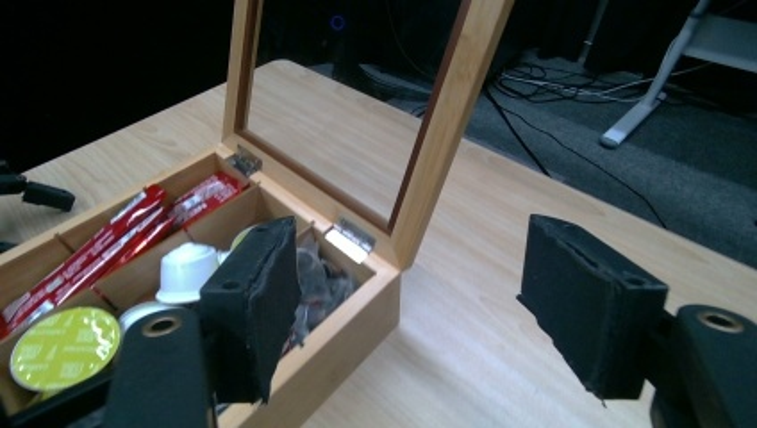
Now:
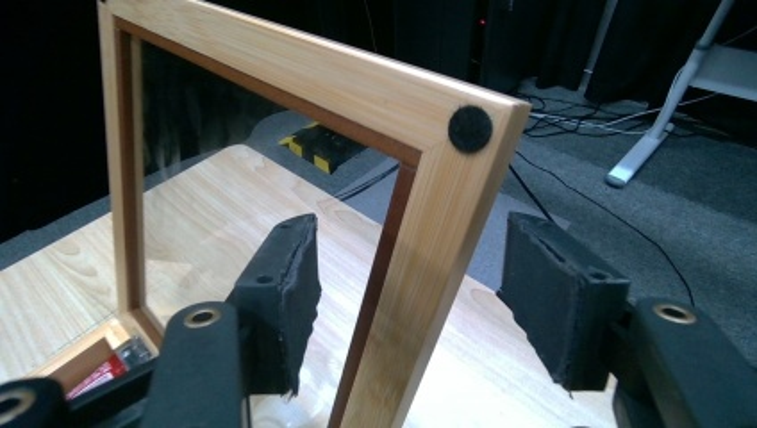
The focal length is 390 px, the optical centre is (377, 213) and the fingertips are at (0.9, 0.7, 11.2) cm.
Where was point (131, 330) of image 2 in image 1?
[234, 148]
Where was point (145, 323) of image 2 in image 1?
[250, 139]
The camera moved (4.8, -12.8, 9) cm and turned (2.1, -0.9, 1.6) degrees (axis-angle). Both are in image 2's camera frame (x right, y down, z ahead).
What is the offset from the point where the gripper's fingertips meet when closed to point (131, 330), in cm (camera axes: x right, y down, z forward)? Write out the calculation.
Same point in image 1: (234, 148)
Lens distortion: small
Without the rotation = (234, 148) rotated by (-2.1, 0.9, -1.6) degrees = (240, 167)
Disparity in y = 167 - 330 = -163 px
Pixels from centre = 167 - 213 = -46 px
Depth = (focal length · move down - pixels from centre · move ahead) / disparity = (390 · (-12.8) - (-46) · 9) / (-163) = (-4992 - (-414)) / (-163) = -4578 / (-163) = 28.1 cm
Right of the camera ≈ -18.0 cm
Down from the camera ≈ 8.5 cm
Offset = (right, down, depth) - fingertips = (-18.0, 8.5, 28.1) - (0.9, 0.7, 11.2) = (-18.9, 7.8, 16.9) cm
Between the fingers? no
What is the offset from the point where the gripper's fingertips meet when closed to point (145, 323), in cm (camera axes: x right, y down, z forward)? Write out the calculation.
Same point in image 1: (250, 139)
Lens distortion: small
Without the rotation = (250, 139) rotated by (-2.1, 0.9, -1.6) degrees = (256, 157)
Disparity in y = 157 - 323 = -166 px
Pixels from centre = 157 - 213 = -56 px
Depth = (focal length · move down - pixels from centre · move ahead) / disparity = (390 · (-12.8) - (-56) · 9) / (-166) = (-4992 - (-504)) / (-166) = -4488 / (-166) = 27.0 cm
Right of the camera ≈ -16.3 cm
Down from the camera ≈ 7.7 cm
Offset = (right, down, depth) - fingertips = (-16.3, 7.7, 27.0) - (0.9, 0.7, 11.2) = (-17.2, 7.0, 15.8) cm
Between the fingers? no
